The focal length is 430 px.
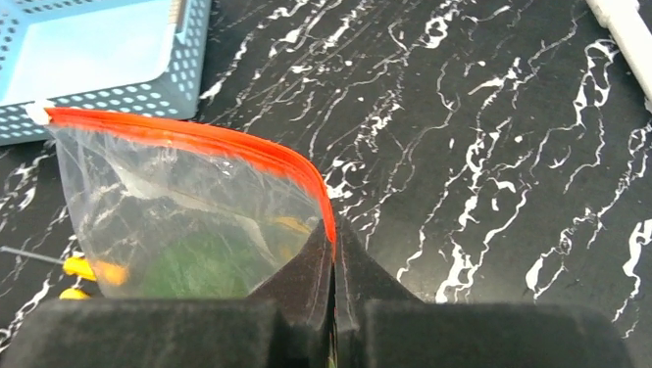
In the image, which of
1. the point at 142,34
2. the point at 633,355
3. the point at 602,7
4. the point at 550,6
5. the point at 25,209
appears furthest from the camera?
the point at 142,34

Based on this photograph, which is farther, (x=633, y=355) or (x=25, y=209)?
(x=25, y=209)

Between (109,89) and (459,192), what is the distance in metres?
0.335

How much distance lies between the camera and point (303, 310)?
7.6 cm

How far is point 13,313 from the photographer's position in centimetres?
42.1

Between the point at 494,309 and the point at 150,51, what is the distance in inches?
21.99

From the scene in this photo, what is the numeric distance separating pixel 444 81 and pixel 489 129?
2.69 inches

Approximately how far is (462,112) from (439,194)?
0.087 meters

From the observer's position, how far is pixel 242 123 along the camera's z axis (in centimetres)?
44.9

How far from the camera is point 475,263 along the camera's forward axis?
1.136ft

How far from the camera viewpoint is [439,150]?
391mm

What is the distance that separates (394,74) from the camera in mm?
433

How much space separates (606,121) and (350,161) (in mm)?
232

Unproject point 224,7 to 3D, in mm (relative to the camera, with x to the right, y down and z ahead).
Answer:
(-126, -219, 523)

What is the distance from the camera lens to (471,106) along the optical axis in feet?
1.317

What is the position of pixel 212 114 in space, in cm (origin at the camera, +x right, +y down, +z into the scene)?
(-12.3, -7.6, 46.3)

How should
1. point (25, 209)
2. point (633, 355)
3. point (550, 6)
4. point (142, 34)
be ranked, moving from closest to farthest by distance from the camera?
point (633, 355) → point (550, 6) → point (25, 209) → point (142, 34)

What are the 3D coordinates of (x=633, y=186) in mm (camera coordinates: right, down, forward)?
(256, 2, 342)

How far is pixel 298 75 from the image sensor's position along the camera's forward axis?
1.504ft

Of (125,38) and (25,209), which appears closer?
(25,209)

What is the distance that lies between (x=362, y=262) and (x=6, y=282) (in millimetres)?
475

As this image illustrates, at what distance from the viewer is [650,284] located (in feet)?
1.027

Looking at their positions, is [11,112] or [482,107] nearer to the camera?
[482,107]
